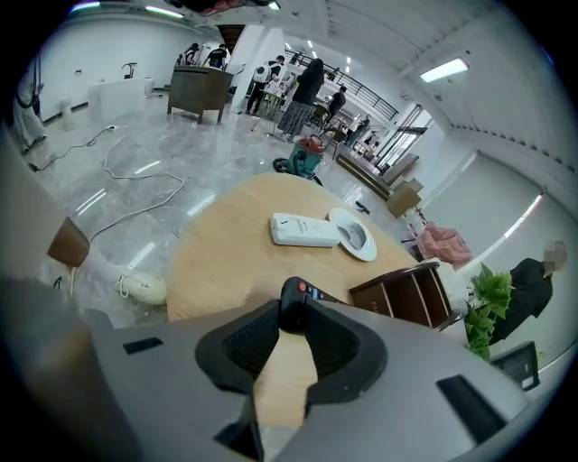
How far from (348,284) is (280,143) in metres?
2.382

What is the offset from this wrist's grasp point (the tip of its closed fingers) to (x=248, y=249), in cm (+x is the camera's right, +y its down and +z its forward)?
(-4.9, -3.0, 7.0)

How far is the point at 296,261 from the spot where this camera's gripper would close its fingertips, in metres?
0.094

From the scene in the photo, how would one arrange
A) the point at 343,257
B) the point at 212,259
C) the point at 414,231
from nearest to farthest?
the point at 212,259
the point at 343,257
the point at 414,231

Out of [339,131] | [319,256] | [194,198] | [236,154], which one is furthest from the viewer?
[339,131]

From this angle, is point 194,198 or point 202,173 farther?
point 202,173

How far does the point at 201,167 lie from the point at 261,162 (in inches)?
24.35

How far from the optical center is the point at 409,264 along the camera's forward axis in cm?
40.1

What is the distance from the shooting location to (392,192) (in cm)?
335.0

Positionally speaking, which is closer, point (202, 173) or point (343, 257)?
point (343, 257)

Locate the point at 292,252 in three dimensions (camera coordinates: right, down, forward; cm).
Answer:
(0.2, 3.0, 20.6)

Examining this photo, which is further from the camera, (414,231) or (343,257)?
(414,231)

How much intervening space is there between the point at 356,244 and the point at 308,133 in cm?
397.0

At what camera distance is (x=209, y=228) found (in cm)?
16.8

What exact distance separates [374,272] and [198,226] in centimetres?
34.1

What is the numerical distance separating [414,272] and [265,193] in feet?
0.968

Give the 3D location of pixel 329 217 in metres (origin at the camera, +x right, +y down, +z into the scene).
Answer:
(0.085, -0.032, 0.297)

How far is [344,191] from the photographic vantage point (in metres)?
1.927

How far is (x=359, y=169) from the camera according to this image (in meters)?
3.106

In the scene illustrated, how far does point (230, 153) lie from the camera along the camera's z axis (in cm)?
119.7

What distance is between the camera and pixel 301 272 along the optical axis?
0.191 meters

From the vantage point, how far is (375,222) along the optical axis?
5.920ft

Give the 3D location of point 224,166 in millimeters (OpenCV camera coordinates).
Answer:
(-570, -566, 1034)

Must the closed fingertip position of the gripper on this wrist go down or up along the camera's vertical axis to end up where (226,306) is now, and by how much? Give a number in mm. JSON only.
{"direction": "down", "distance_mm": 24}

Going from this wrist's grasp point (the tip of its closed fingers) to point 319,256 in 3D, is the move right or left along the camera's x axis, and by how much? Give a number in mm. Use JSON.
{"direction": "right", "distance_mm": 55}

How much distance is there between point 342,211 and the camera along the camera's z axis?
0.342 metres
